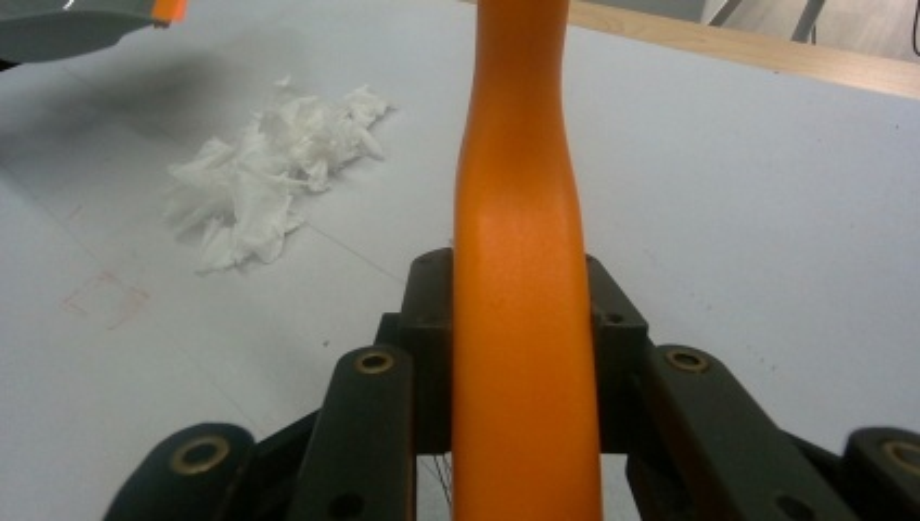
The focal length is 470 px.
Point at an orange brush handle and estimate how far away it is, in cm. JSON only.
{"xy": [526, 398], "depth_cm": 7.2}
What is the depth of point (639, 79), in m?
0.35
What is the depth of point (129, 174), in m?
0.33
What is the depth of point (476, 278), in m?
0.08
